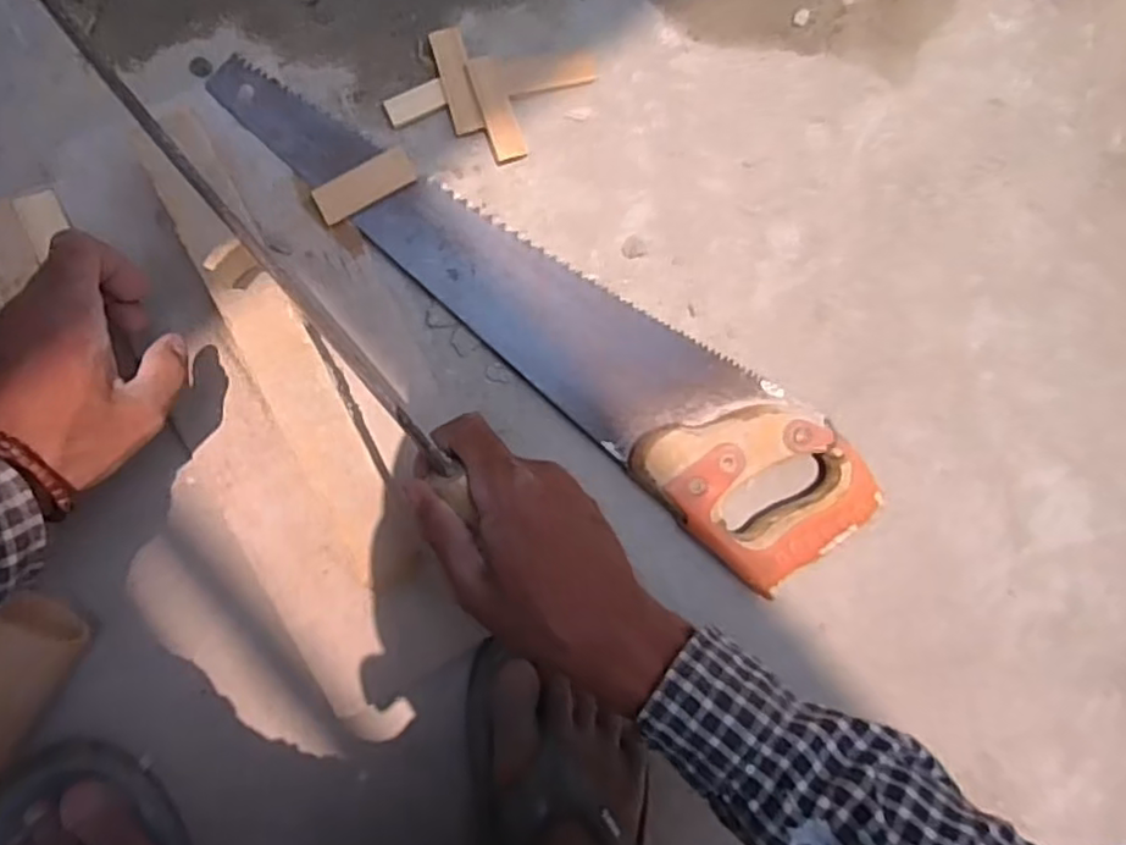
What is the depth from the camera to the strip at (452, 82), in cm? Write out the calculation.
Edges: (442, 28), (471, 134)
Actual size across the line of sight ≈ 6.9 cm
Size in the image = √((471 - 442)² + (134 - 28)²) = 110 px
Focal length ≈ 800 px
Distance from the camera = focal length × actual size / size in the image = 800 × 6.9 / 110 = 50.2 cm
